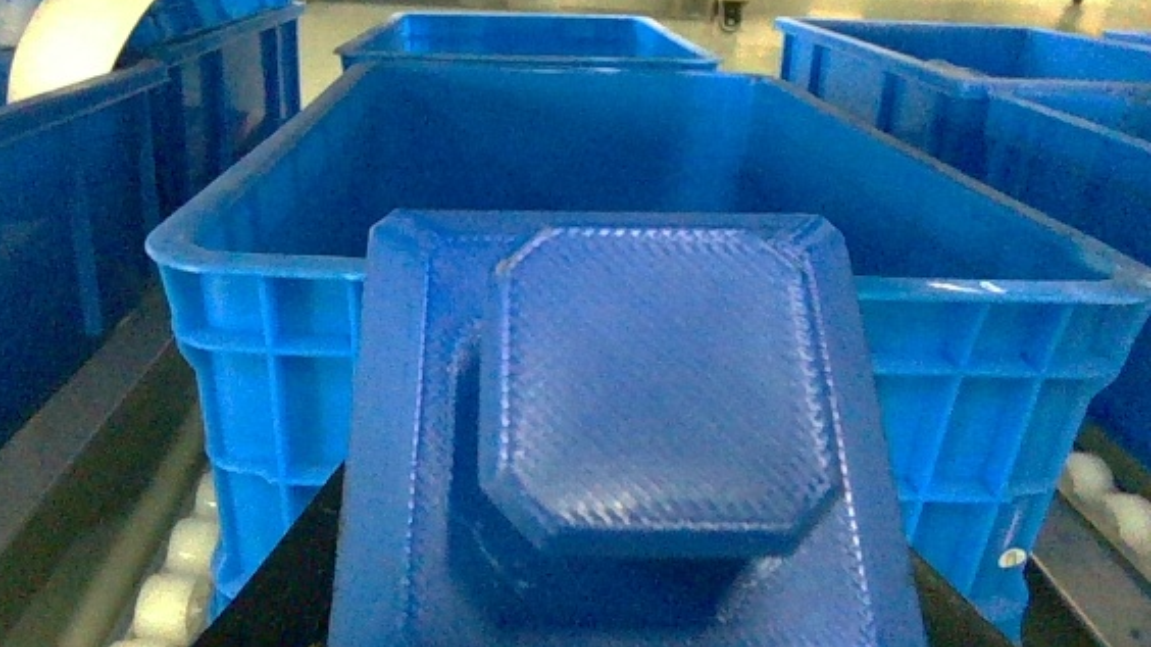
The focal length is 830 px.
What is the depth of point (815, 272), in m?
0.07
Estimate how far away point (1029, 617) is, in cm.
34.6
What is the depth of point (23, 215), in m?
0.44
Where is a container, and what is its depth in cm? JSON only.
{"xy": [613, 31], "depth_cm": 104.4}
